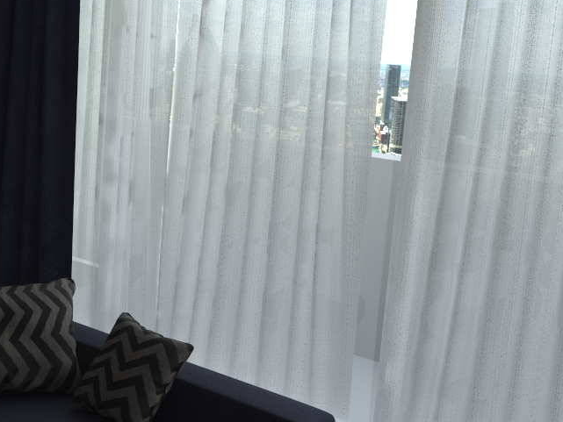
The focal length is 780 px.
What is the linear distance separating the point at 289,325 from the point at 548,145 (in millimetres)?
1400

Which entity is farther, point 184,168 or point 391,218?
point 184,168

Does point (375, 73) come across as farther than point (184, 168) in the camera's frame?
No

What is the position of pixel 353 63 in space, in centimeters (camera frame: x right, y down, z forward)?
(30, -62, 323)

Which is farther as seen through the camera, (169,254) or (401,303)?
(169,254)

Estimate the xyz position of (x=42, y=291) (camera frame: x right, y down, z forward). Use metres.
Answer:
(-1.02, 0.34, 3.31)

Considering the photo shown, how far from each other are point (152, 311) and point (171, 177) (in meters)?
0.71

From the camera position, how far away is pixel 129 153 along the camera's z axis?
13.1ft

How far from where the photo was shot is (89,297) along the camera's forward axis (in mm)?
4305

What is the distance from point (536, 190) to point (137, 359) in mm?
1638

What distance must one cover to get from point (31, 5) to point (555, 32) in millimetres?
2790

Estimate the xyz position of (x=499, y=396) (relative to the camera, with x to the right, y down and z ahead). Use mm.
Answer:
(828, 703, 3035)

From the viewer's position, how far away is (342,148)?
3348 mm

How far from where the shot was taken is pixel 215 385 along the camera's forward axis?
9.95 feet

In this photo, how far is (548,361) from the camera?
292 centimetres

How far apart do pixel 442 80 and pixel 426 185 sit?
418 mm

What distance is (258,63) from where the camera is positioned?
11.6 ft

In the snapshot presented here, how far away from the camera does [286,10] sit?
3.34 meters

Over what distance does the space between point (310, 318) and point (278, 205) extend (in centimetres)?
52

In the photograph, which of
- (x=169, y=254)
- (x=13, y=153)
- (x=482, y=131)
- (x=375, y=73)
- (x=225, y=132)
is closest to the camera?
(x=482, y=131)

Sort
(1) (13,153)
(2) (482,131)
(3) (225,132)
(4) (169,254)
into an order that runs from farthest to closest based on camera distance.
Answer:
(1) (13,153) → (4) (169,254) → (3) (225,132) → (2) (482,131)

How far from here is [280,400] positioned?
2.95 m

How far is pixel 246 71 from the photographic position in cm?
351
